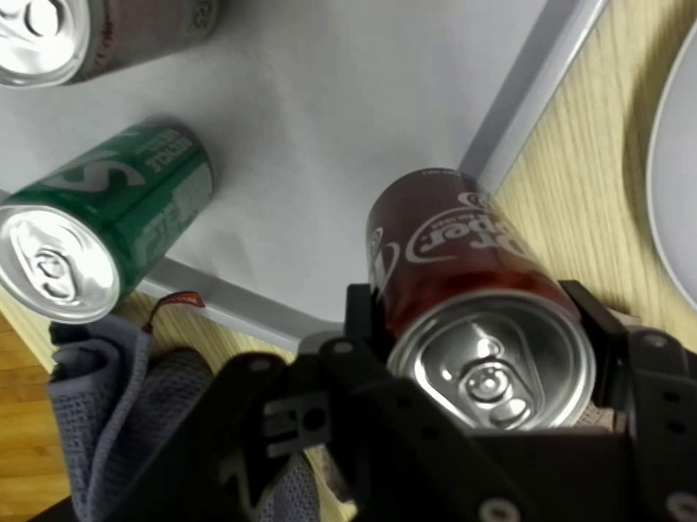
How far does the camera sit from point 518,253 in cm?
14.5

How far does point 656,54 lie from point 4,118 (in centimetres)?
33.3

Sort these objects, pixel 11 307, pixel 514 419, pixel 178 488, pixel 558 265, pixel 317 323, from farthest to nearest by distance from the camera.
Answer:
pixel 11 307, pixel 317 323, pixel 558 265, pixel 514 419, pixel 178 488

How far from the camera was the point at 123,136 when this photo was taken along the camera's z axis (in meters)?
0.254

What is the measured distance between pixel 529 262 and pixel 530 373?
0.030 meters

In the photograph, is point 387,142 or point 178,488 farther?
point 387,142

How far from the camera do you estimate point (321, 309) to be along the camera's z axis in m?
0.327

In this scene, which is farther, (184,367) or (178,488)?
(184,367)

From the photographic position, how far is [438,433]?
83 mm

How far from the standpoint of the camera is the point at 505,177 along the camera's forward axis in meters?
0.254

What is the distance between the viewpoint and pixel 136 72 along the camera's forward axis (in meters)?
0.271

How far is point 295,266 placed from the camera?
0.314 metres

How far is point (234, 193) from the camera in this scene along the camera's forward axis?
0.974 feet

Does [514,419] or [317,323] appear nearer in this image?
[514,419]

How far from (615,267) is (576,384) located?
179 mm

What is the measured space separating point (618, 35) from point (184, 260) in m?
0.259

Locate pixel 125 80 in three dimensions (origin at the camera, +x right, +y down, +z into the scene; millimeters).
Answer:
(-114, -92, 275)

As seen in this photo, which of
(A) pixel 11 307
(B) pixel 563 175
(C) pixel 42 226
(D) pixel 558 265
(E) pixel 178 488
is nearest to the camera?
(E) pixel 178 488

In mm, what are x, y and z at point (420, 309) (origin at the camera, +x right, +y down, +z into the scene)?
(18, 12, 133)

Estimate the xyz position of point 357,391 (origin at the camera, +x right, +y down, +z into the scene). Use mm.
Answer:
(2, 24, 100)

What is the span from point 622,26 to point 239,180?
0.201m

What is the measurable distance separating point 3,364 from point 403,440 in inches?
66.80

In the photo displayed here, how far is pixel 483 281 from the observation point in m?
0.132
